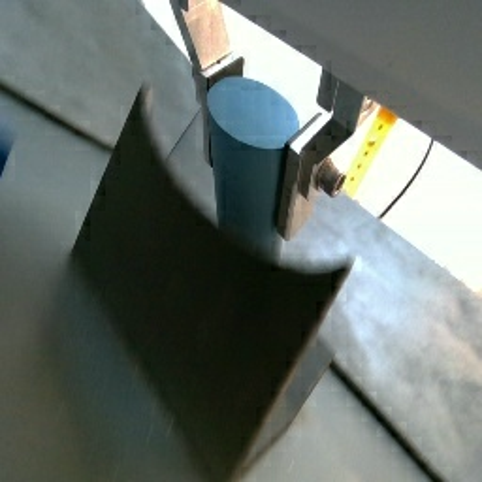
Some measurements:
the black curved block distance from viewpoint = 10.8 cm
